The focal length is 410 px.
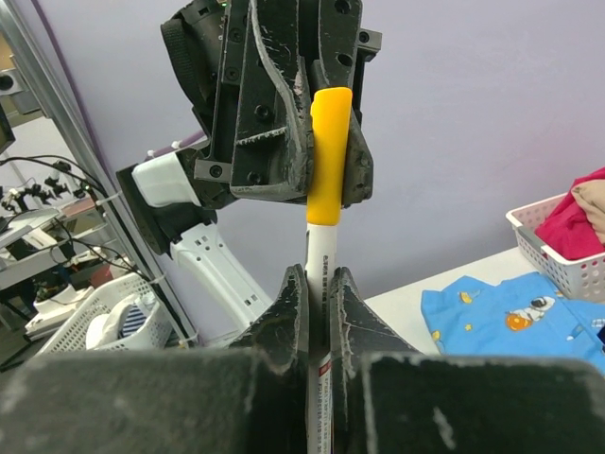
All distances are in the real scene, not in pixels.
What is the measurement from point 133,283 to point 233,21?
1.037 m

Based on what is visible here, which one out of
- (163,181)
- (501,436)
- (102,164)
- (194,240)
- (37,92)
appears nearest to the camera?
(501,436)

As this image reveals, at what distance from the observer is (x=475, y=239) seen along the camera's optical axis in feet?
2.664

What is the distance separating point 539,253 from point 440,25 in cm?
41.4

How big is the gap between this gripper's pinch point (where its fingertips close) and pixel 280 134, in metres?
0.061

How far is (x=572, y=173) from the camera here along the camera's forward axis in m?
0.766

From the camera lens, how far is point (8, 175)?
3809 mm

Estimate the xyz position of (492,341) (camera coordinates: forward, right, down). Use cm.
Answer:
(54.9, 26.5, 15.9)

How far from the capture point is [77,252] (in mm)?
768

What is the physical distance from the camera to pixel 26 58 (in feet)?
2.149

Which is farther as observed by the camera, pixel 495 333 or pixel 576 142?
pixel 576 142

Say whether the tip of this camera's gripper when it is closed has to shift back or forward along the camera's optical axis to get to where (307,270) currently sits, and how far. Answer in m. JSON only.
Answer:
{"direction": "back", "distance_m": 0.021}

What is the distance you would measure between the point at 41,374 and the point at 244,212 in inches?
29.60

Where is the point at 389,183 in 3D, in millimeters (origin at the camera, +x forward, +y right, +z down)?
(769, 167, -82)

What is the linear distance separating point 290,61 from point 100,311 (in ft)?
3.561

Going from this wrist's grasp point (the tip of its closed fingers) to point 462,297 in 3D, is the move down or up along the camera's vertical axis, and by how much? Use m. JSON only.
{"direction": "down", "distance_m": 0.099}

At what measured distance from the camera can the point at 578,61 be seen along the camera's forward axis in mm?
694

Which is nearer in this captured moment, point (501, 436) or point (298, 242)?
point (501, 436)

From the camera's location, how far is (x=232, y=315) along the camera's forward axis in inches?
20.29

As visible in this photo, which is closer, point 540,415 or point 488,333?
point 540,415

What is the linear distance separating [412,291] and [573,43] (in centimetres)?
52.3

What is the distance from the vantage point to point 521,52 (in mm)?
689

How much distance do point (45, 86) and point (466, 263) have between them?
32.33 inches

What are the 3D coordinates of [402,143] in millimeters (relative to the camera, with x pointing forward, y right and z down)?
(743, 184, -154)

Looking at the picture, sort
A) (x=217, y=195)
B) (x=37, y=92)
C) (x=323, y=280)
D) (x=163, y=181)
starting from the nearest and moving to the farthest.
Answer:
1. (x=323, y=280)
2. (x=217, y=195)
3. (x=163, y=181)
4. (x=37, y=92)

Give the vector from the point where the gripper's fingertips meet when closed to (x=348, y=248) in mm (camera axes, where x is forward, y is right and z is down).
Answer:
(665, 85, 25)

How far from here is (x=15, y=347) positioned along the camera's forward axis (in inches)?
131.32
